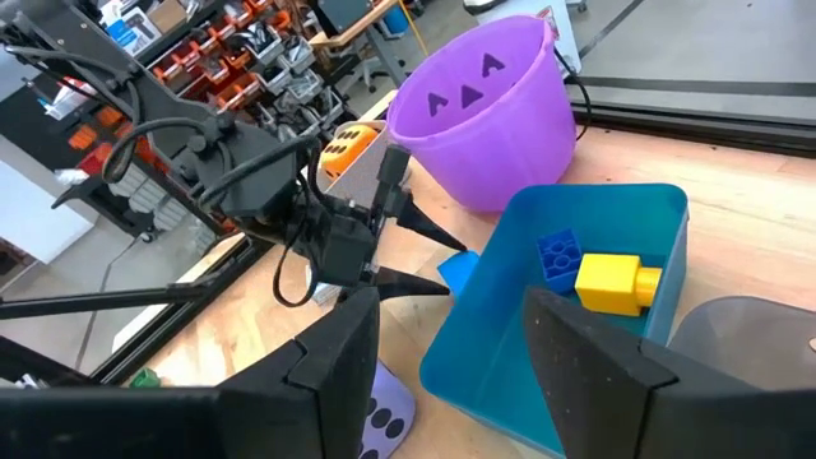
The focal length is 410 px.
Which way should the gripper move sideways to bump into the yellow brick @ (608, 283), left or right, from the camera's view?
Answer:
right
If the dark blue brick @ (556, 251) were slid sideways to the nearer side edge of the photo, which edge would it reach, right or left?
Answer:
right
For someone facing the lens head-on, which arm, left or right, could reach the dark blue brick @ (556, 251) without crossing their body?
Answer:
left
